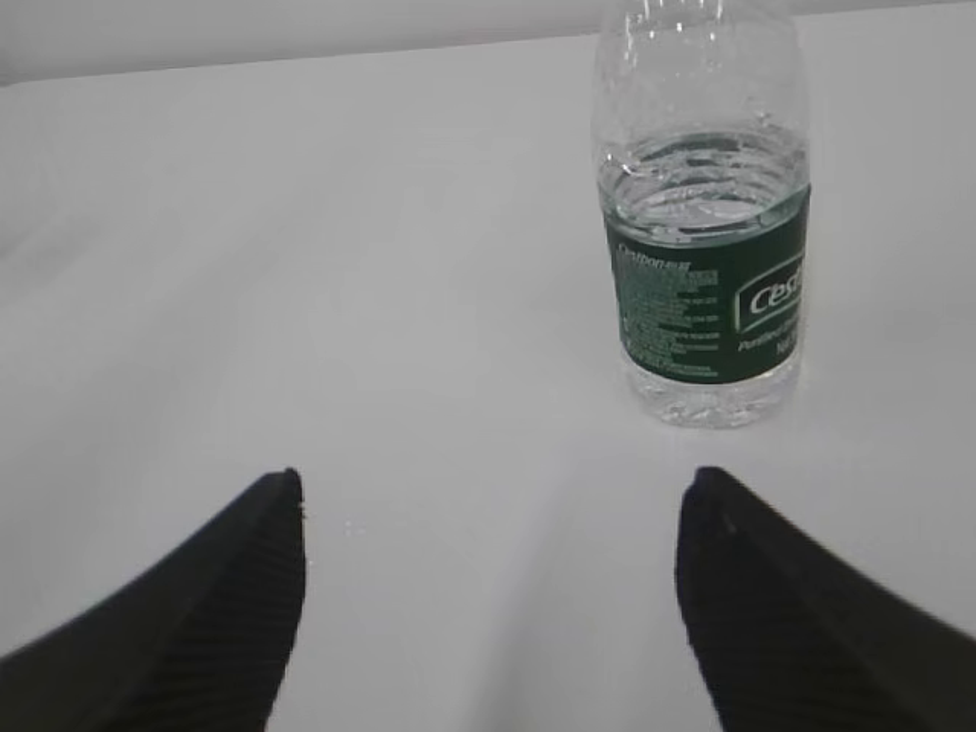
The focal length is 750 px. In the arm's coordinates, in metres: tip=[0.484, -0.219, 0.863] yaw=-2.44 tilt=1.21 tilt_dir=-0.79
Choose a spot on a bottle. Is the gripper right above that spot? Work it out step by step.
Bottle: at (705, 229)
Spot straight below the gripper: (563, 719)
Gap right in the picture: about 0.056 m
Gap up in the picture: about 0.096 m
Picture right, in the arm's axes = (cos(yaw), sin(yaw)) = (cos(-2.44), sin(-2.44)) = (-0.764, -0.645)
Picture up, in the arm's axes = (-sin(yaw), cos(yaw)) = (0.645, -0.764)
Move = gap right * picture right + gap up * picture up = 0.056 * (-0.764, -0.645) + 0.096 * (0.645, -0.764) = (0.019, -0.109) m
Goal = tip + move = (0.484, -0.219) + (0.019, -0.109) = (0.503, -0.328) m
Length of the move = sqrt(0.019^2 + (-0.109)^2) = 0.111 m
Lined up (within 0.02 m)? 0.111 >= 0.02, so no
